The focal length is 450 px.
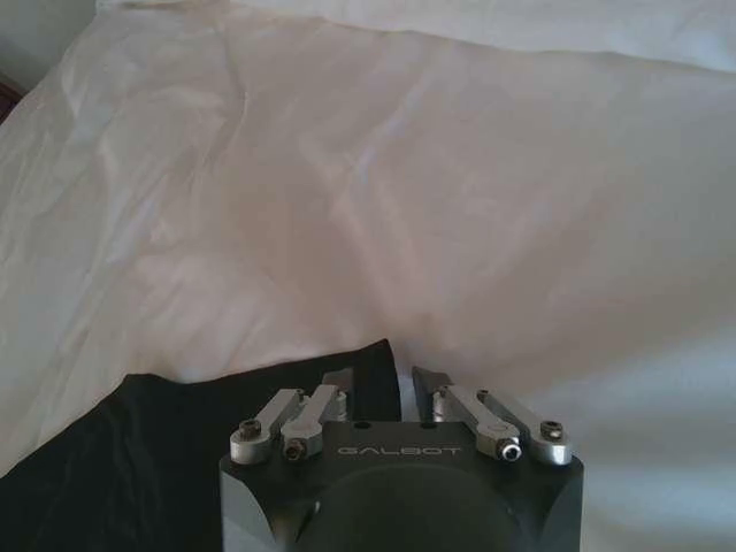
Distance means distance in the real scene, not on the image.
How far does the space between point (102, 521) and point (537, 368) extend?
272 millimetres

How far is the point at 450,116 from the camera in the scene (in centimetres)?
25.7

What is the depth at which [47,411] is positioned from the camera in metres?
0.376

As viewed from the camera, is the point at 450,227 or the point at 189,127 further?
the point at 189,127

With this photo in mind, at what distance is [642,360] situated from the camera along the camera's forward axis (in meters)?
0.152

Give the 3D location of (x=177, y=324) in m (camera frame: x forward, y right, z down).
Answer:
(0.330, -0.136, 0.033)

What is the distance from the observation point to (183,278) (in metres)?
0.349

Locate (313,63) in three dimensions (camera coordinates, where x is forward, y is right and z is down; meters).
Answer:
(0.378, -0.042, -0.182)

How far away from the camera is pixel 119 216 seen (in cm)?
47.3

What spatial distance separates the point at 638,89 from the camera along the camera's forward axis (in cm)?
19.1

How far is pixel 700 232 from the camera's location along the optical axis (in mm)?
158

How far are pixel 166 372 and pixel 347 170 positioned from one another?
0.617 ft

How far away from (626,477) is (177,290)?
1.018 ft

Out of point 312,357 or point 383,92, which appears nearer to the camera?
point 312,357

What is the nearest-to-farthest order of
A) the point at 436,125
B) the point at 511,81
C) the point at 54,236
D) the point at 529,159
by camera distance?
the point at 529,159 → the point at 511,81 → the point at 436,125 → the point at 54,236

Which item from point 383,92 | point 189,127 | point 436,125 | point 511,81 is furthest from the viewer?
point 189,127

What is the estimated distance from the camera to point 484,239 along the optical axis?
0.212 metres

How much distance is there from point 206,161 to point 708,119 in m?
0.360

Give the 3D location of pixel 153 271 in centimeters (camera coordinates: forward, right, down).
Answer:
(38.1, -17.8, -0.6)

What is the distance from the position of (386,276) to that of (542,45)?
0.142 m

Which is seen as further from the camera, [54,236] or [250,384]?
[54,236]

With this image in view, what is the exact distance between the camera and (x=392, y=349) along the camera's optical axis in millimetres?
221

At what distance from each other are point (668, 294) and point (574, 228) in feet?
0.148
